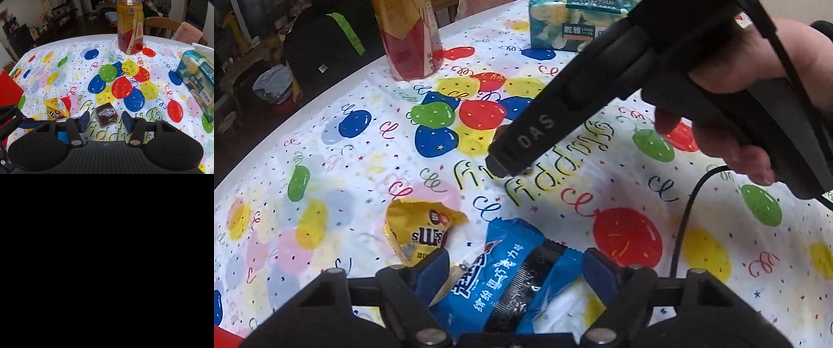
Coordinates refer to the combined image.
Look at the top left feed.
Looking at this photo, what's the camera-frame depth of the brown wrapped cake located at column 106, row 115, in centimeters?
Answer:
15.3 centimeters
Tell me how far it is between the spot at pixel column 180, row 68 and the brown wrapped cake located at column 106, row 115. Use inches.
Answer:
7.7 inches
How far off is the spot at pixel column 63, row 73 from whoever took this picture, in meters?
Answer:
0.253 meters
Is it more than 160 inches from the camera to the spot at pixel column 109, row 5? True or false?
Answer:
False
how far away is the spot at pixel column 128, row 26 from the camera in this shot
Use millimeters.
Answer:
196 millimeters
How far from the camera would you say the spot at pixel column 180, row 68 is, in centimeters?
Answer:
18.1 centimeters
